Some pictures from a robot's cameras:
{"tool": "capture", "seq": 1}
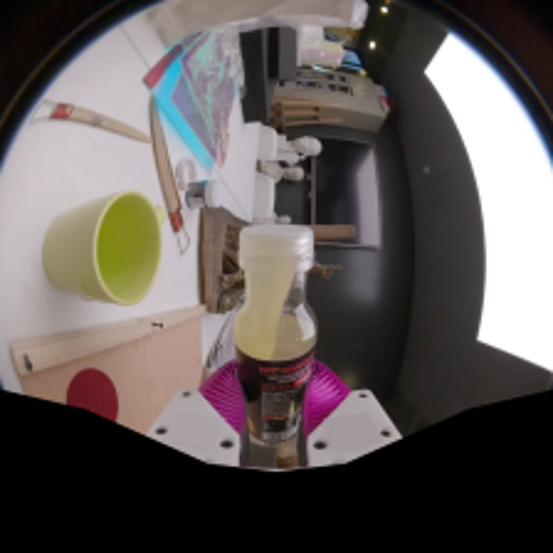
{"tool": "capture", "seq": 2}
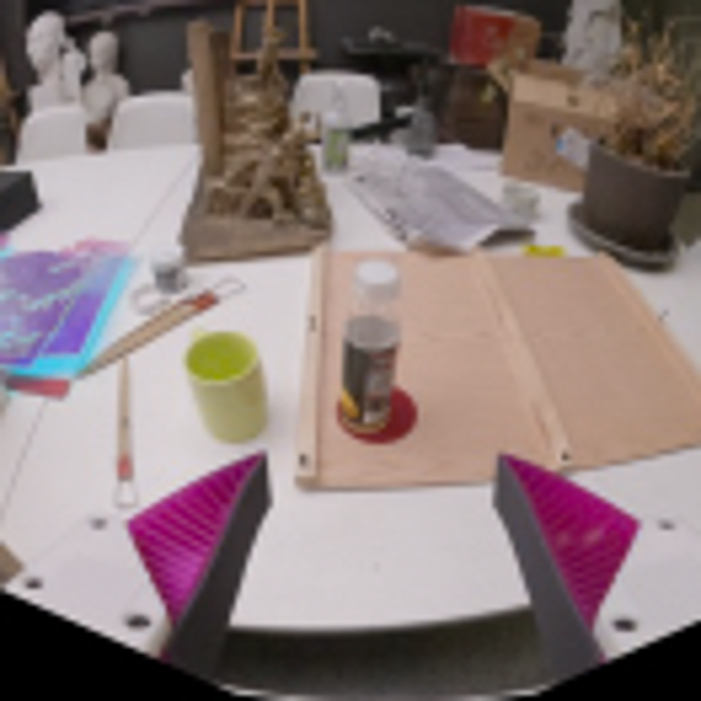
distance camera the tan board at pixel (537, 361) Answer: 1.9 ft
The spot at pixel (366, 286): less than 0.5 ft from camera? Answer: nope
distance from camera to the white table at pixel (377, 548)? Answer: 1.3 ft
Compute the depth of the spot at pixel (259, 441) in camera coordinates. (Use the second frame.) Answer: 1.6 ft
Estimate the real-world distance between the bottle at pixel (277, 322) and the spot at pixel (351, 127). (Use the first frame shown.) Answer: 10.9 ft
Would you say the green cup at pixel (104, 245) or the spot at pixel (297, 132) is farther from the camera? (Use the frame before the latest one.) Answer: the spot at pixel (297, 132)
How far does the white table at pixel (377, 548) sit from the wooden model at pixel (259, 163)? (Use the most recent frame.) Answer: 2.1 ft
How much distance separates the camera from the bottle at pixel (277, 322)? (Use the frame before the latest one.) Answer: 0.3 ft
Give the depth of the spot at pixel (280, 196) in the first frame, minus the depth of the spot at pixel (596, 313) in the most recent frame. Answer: 6.0 ft
